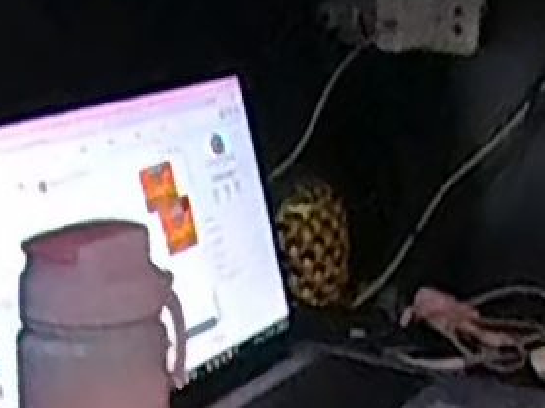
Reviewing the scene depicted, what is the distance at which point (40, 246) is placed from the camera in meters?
0.615

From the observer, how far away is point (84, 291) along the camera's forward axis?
616 millimetres

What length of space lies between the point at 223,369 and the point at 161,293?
1.254ft

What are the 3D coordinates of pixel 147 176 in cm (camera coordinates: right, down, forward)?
(-9.3, -2.0, 96.4)

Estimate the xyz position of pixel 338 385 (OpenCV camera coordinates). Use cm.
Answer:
(5.1, 13.9, 97.1)

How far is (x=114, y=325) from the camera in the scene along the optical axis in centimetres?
62.3

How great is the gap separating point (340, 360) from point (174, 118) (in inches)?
9.11

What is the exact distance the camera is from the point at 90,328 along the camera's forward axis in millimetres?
620

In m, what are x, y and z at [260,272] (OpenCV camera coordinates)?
(-0.010, 0.056, 1.053)

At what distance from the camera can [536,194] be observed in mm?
1149

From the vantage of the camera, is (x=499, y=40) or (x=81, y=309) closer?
(x=81, y=309)

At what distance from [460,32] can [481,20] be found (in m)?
0.023

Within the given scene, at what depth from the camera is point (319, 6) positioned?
1.157 metres

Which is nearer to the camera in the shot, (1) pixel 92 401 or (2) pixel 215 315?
(1) pixel 92 401

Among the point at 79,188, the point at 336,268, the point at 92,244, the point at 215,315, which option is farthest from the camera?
the point at 336,268

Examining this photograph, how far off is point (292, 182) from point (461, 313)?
19.1 cm

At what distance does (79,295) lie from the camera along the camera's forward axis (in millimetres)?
617

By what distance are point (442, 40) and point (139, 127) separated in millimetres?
331

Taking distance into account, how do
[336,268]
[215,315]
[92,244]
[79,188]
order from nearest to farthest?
[92,244] < [79,188] < [215,315] < [336,268]

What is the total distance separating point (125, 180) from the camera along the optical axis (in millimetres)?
940

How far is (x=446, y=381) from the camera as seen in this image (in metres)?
0.990

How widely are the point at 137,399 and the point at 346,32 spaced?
0.608 m

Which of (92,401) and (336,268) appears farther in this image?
(336,268)
